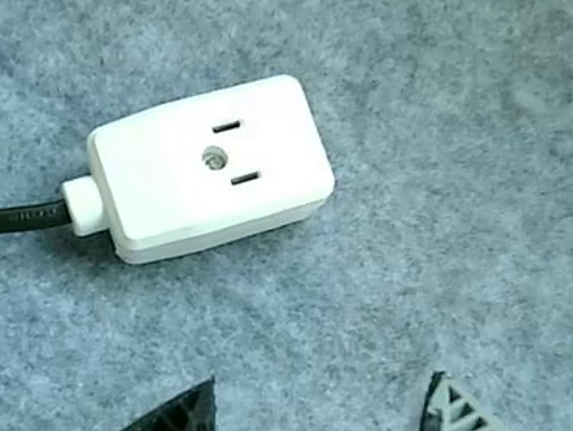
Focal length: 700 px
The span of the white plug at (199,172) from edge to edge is 3.2 cm.
